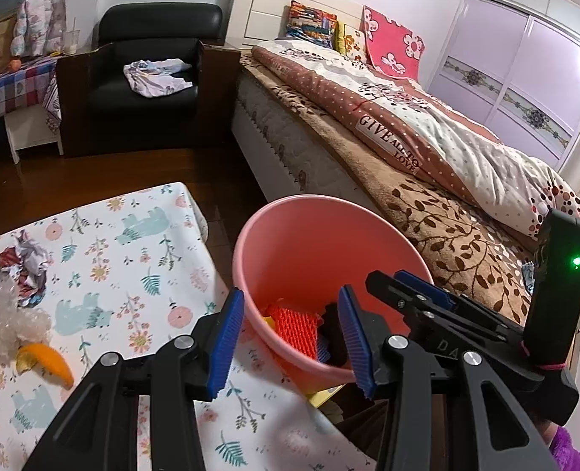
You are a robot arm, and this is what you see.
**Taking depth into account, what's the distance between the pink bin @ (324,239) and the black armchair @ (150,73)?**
~119.3 cm

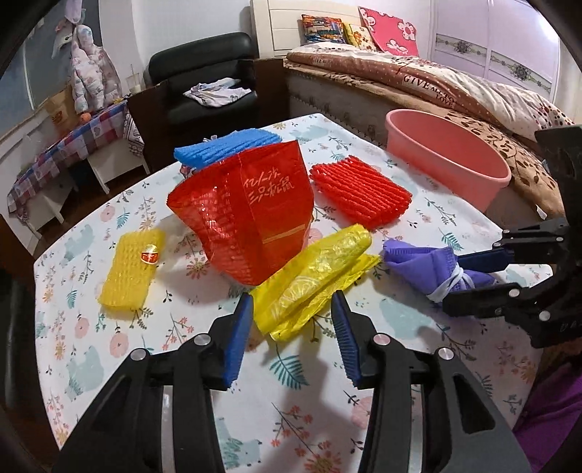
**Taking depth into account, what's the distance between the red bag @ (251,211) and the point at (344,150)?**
~20.5 cm

